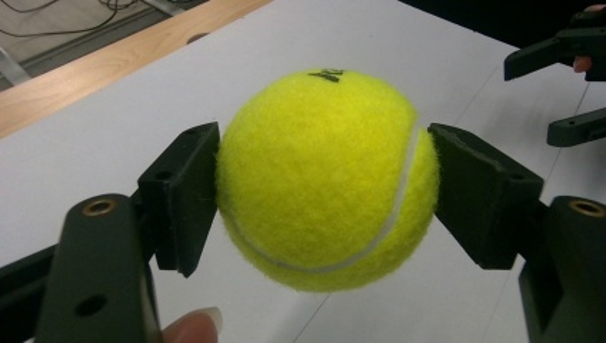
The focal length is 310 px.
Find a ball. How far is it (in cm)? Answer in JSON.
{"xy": [325, 177], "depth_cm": 5.9}
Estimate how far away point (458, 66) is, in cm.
38.0
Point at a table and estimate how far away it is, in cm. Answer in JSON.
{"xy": [92, 143], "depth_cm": 27.1}
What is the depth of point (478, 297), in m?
0.214
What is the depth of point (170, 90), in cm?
31.5
